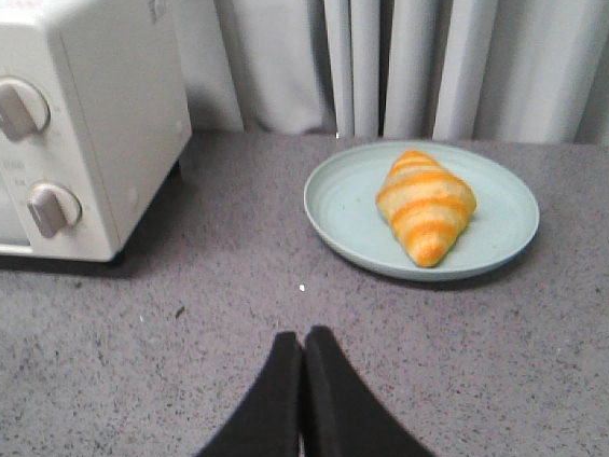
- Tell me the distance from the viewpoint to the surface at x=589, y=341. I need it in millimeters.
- Approx. 373 millimeters.
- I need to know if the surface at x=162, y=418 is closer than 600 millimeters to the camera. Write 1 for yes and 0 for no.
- 1
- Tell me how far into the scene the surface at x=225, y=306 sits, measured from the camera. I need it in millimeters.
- Approx. 403 millimeters.
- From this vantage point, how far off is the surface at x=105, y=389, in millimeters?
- Approx. 344 millimeters.
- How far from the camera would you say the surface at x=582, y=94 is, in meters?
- Approx. 0.578 meters.
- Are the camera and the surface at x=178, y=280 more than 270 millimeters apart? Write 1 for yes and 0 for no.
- 1
